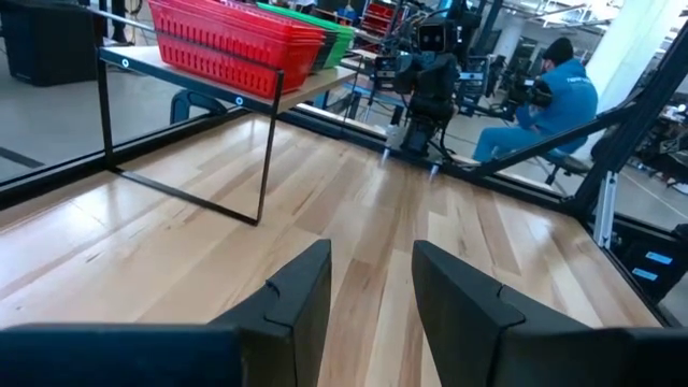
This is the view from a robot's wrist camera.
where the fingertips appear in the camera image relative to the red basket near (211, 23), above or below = below
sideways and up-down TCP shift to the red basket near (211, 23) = 13.5 centimetres to the left and 9.7 centimetres up
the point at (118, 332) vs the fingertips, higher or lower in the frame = lower
